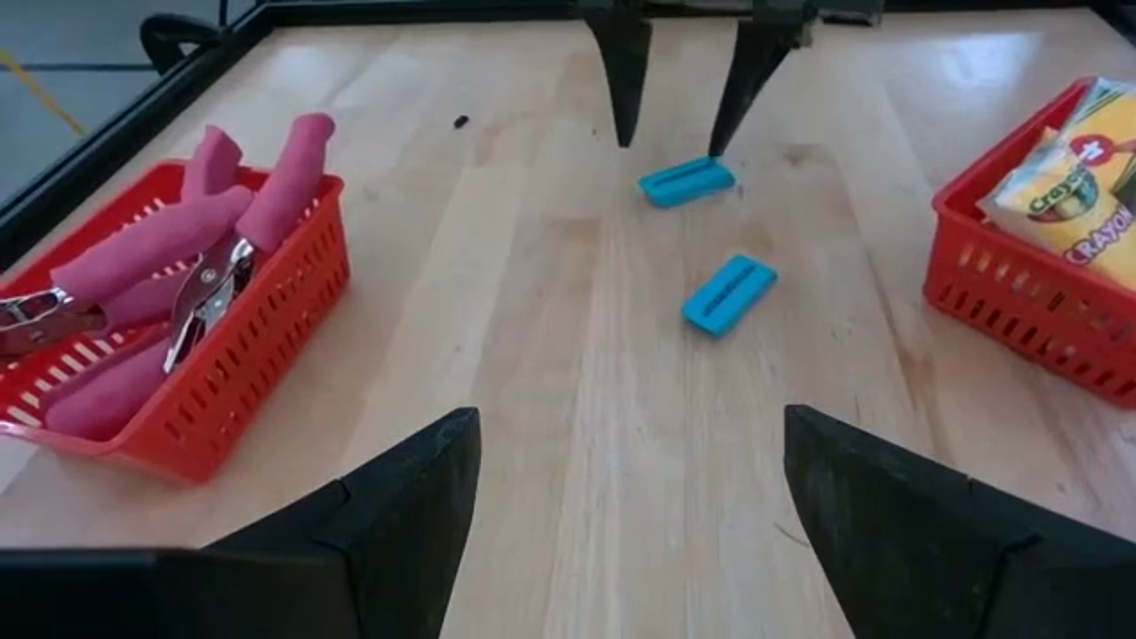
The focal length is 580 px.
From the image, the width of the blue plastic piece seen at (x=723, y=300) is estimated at 2.2 cm.
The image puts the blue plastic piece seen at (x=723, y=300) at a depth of 26.7 cm.
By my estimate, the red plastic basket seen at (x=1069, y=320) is 21.9 cm from the camera.
